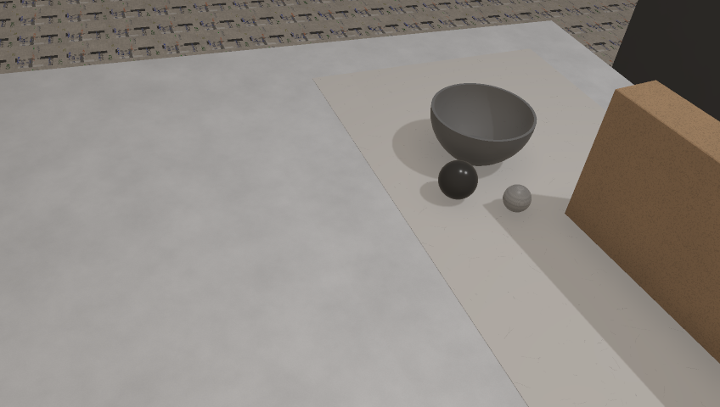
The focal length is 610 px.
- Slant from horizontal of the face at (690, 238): 90 degrees
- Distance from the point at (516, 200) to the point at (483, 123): 5.9 in
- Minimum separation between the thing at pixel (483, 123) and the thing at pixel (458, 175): 0.5 in
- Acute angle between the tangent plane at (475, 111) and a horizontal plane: 60 degrees
